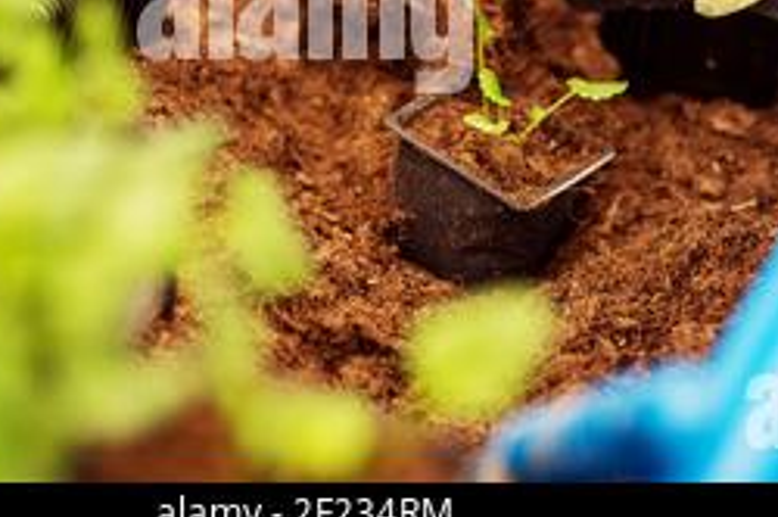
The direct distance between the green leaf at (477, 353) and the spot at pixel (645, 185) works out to 36.4cm.
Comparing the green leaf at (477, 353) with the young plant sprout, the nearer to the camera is the green leaf.
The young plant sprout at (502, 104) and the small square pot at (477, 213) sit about 5.4cm from each other.
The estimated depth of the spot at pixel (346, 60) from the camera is 97.8cm.
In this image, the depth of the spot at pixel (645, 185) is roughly 93.7cm.
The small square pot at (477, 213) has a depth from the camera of 87.3cm.
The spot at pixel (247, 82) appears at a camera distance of 95.6cm.
